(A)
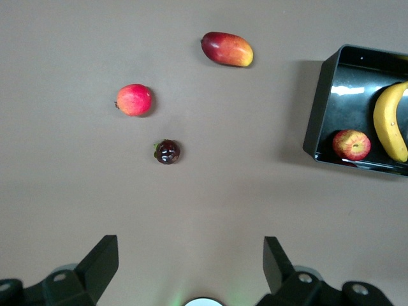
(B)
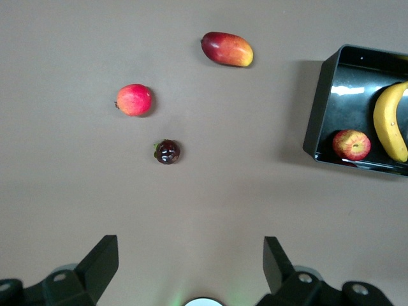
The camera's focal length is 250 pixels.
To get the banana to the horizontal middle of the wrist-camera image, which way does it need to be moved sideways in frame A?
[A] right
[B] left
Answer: [B] left
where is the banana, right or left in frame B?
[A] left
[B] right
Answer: [B] right
